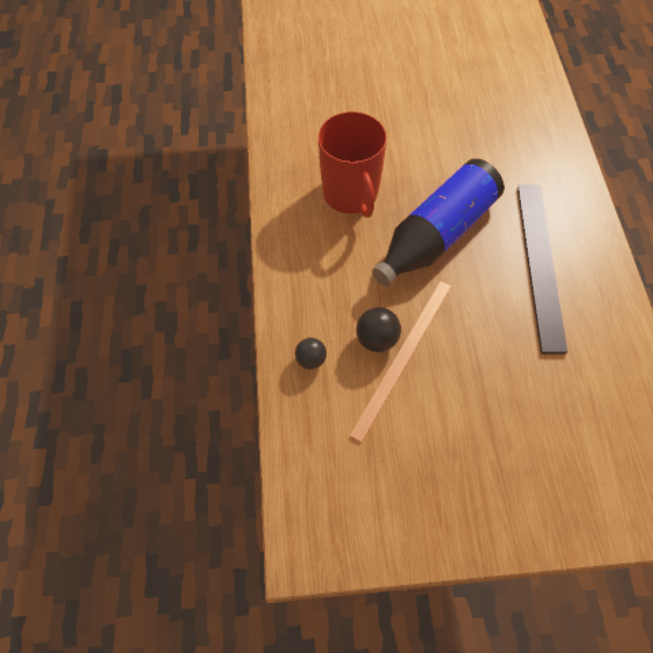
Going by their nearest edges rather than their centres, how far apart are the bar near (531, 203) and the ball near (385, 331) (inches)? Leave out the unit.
7
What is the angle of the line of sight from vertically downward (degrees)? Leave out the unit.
28
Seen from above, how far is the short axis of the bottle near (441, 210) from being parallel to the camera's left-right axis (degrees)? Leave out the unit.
44
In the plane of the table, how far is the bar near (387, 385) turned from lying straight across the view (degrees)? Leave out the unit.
60
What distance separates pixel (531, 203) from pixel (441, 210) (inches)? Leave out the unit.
7
